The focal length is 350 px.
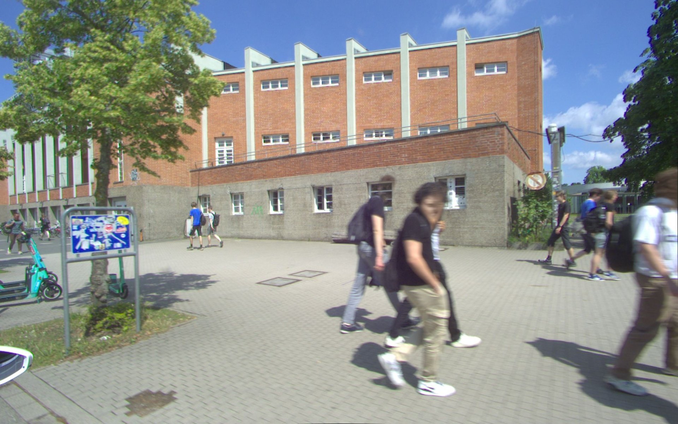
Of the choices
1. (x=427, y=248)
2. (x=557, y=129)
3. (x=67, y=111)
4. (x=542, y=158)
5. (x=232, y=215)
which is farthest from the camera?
(x=542, y=158)

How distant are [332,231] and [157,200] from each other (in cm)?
1105

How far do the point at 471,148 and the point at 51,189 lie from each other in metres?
37.5

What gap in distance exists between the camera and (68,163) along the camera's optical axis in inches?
1224

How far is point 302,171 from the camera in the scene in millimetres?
16833

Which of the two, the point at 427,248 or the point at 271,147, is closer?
the point at 427,248

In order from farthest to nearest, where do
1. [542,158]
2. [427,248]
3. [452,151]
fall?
[542,158], [452,151], [427,248]

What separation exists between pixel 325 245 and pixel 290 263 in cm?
448

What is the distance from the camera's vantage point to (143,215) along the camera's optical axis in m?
19.4

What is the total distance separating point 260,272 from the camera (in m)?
8.55

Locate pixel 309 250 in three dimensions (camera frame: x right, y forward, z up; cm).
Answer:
(-111, 1282, -114)

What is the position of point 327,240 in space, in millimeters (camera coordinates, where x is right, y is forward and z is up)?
(-533, 15997, -984)

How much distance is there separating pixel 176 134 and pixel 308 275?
13.2 feet

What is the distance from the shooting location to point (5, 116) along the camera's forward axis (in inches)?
165

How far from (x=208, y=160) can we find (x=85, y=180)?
20.5m

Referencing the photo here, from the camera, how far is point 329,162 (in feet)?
52.2

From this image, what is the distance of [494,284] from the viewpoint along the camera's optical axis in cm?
682

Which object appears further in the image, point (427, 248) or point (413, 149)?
point (413, 149)

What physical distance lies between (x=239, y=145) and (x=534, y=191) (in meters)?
17.1

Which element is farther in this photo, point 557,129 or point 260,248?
point 260,248

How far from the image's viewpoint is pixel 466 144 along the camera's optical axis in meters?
12.6

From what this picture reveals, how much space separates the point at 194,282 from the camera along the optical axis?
7.52 metres

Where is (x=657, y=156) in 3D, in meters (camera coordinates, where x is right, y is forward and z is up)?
(20.84, 22.74, 3.91)
